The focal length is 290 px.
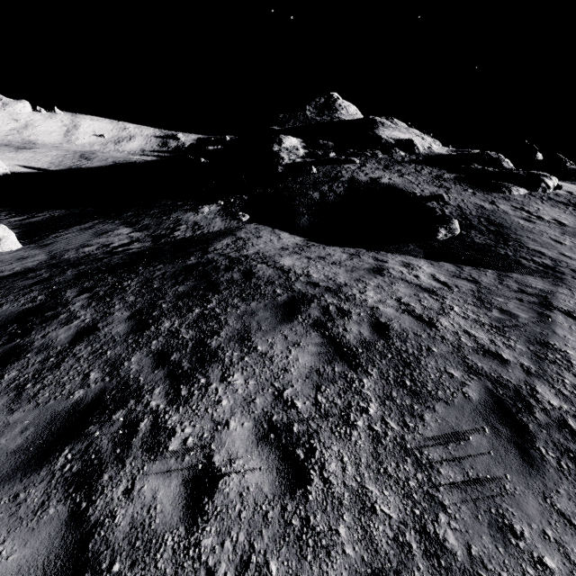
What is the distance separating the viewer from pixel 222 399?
162 inches

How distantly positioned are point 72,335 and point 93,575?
427cm

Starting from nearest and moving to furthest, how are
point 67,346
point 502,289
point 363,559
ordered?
point 363,559
point 67,346
point 502,289

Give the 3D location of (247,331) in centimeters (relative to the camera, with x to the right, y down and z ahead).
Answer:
(-79, 85, 559)

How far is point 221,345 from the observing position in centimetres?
520

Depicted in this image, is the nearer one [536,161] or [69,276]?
[69,276]

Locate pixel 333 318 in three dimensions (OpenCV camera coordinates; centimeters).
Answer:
(96, 64, 611)

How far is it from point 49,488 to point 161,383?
158cm

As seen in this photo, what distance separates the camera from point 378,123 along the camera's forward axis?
125 ft

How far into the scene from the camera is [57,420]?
3754 mm

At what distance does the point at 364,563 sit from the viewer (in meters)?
2.66

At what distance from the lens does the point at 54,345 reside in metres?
5.28

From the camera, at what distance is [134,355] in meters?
4.97

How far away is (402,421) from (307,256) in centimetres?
739

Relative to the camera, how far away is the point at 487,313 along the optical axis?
6.88m

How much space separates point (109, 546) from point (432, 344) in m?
5.34

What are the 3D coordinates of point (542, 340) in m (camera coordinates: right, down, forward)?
(5.07, 1.05, 5.74)

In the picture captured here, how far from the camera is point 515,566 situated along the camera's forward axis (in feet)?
8.83

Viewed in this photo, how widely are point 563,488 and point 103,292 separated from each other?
9041 millimetres

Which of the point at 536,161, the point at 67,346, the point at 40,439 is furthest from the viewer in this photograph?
the point at 536,161

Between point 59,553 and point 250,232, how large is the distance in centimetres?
1294

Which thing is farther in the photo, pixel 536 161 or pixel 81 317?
pixel 536 161
